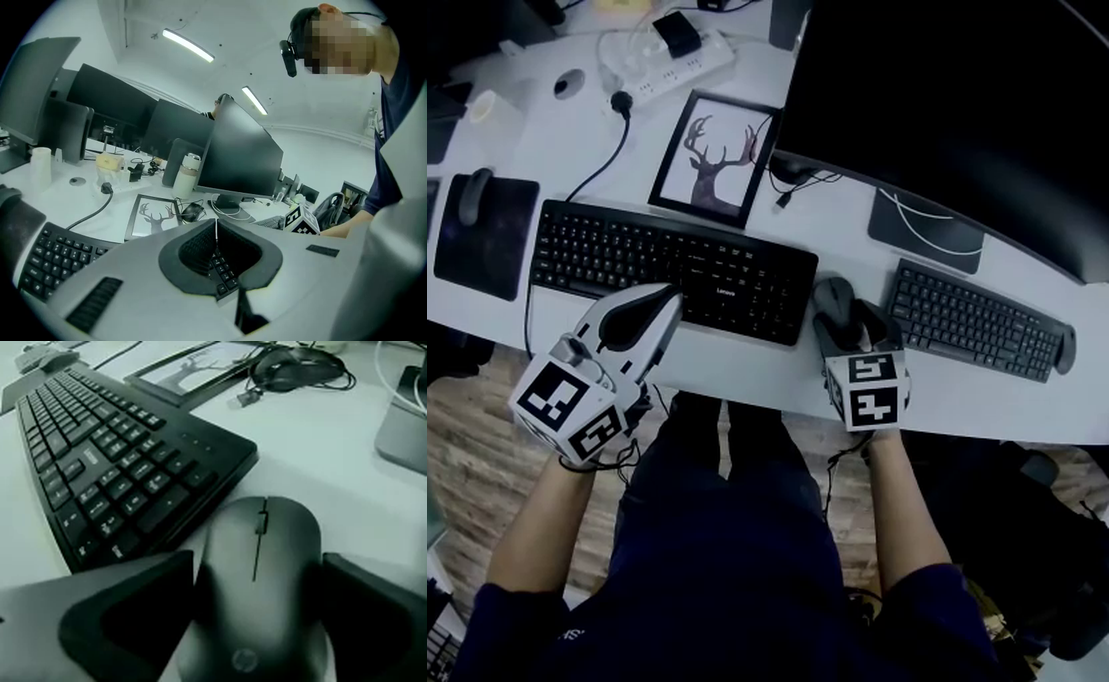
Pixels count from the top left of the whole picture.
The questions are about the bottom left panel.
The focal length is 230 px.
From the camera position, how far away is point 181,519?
140 millimetres

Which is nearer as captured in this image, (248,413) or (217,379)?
(248,413)

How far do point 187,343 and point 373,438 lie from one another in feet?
1.209

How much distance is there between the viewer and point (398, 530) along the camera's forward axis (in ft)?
0.388

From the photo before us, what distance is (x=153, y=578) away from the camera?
0.257 feet

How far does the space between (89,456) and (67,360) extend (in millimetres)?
477

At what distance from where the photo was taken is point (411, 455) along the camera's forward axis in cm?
13.0

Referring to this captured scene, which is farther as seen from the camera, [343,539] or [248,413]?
[248,413]

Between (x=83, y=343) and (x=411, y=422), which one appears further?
(x=83, y=343)

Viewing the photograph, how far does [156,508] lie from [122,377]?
0.283 metres

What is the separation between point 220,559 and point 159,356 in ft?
1.246

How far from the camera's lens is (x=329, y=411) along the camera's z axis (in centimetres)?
18.8

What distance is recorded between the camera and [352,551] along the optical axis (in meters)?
0.122

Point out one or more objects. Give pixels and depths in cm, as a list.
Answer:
- black mouse (250,609): 8.9 cm

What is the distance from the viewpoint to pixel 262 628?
0.281ft

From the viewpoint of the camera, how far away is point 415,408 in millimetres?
149

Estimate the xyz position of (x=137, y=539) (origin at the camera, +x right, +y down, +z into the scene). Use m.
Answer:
(-0.041, 0.016, 0.136)

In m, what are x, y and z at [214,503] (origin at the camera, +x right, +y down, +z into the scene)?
(0.000, -0.005, 0.151)
